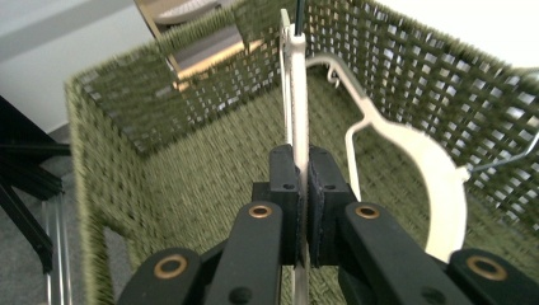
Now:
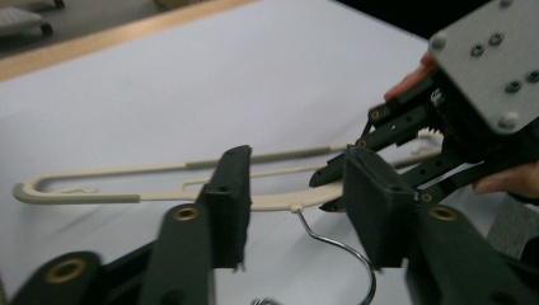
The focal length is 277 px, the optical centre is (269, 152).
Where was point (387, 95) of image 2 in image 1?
out of view
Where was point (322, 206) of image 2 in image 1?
moved
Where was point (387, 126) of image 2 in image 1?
moved
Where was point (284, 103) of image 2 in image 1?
out of view
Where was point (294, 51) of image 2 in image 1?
out of view
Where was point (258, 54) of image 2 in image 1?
out of view
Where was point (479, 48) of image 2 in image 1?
out of view
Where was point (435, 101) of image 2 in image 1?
out of view
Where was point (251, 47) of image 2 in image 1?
out of view
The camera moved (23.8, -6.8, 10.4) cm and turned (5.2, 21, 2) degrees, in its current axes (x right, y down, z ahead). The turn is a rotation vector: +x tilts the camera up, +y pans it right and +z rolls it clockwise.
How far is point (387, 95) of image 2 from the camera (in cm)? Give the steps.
Same point in image 1: out of view, so can't triangulate
Depth by eye: about 19.3 cm
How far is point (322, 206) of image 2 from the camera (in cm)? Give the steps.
Same point in image 1: it moved, so can't triangulate
Depth by eye: about 19.8 cm
